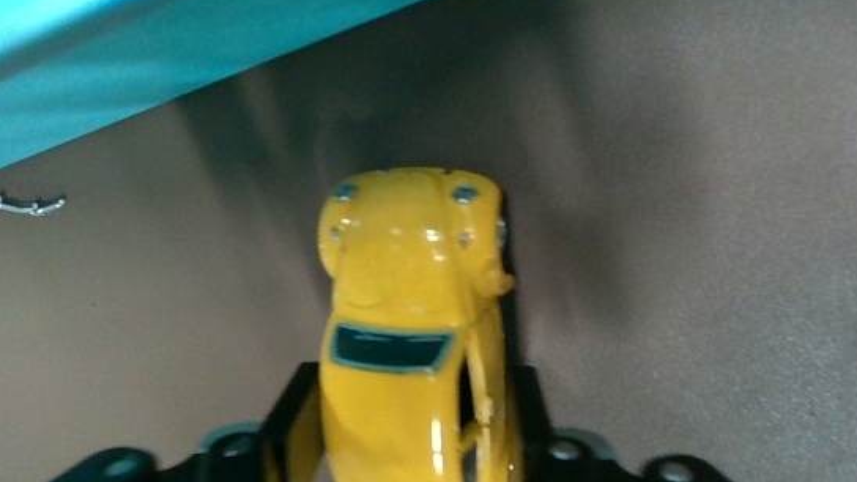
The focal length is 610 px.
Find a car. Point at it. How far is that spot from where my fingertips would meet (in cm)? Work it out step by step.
Where the fingertips would meet: at (418, 420), depth: about 16.4 cm
Car: at (415, 348), depth: about 13.9 cm
Ahead = object depth - fingertip depth = 13.9 - 16.4 = -2.5 cm
Right of the fingertips: about 0.1 cm
Down from the fingertips: about -2.6 cm
Straight-line distance = sqrt(ahead^2 + right^2 + down^2) = sqrt((-2.5)^2 + 0.1^2 + (-2.6)^2) = 3.6 cm
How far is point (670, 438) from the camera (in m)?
0.159
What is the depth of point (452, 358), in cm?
13.8
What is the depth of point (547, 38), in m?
0.146
